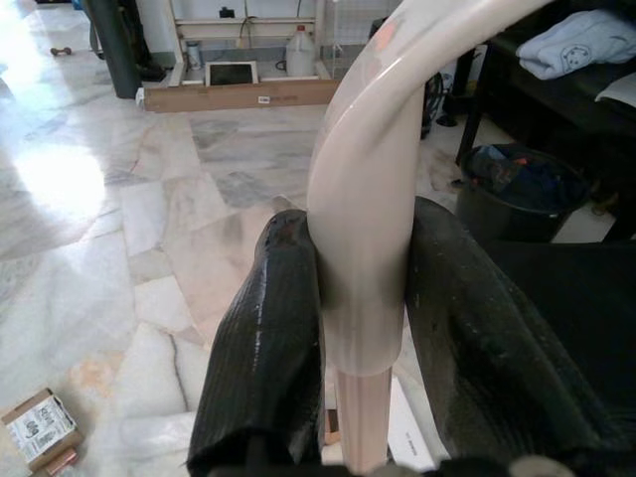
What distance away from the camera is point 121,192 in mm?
1290

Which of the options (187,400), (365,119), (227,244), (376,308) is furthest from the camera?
(227,244)

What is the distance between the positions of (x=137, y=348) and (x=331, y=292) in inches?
35.51

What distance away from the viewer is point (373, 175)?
0.067 meters

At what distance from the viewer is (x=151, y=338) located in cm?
88.2

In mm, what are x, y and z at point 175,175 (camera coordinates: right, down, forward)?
(-480, -187, 1369)

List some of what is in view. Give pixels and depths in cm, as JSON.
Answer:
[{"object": "dustpan handle", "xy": [362, 249], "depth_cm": 7.5}]

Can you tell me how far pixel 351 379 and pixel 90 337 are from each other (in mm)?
944

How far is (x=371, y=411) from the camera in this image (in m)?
0.125

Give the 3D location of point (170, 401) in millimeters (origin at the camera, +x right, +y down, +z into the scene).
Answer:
(-284, 334, 778)

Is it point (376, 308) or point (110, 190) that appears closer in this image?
point (376, 308)

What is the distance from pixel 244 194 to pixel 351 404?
1.208 metres

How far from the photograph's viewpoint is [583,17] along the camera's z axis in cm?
94.1

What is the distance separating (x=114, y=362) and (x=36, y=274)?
0.374 meters

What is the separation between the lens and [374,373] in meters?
0.108

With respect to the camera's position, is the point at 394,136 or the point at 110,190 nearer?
the point at 394,136

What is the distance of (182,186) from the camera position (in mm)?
1319

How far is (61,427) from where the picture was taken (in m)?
0.699
